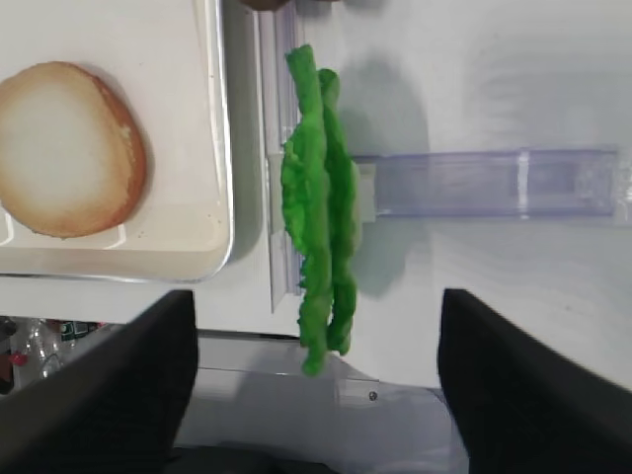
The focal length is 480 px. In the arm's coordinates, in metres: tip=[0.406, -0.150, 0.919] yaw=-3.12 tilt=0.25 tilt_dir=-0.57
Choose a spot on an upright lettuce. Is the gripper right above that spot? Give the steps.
Upright lettuce: at (322, 202)
Where the gripper would land: (333, 288)
Offset right in the picture ≈ -0.003 m
Offset up in the picture ≈ 0.027 m
Picture right, in the arm's axes = (cos(yaw), sin(yaw)) = (cos(-3.12), sin(-3.12)) = (-1.000, -0.022)
Picture up, in the arm's axes = (-sin(yaw), cos(yaw)) = (0.022, -1.000)
Move = offset right × picture right + offset up × picture up = -0.003 × (-1.000, -0.022) + 0.027 × (0.022, -1.000) = (0.004, -0.027) m
New position = tip + move = (0.406, -0.150) + (0.004, -0.027) = (0.410, -0.177) m
Distance to move = √(0.004² + (-0.027)²) = 0.027 m
Lined up (within 0.02 m)? 0.027 ≥ 0.02, so no
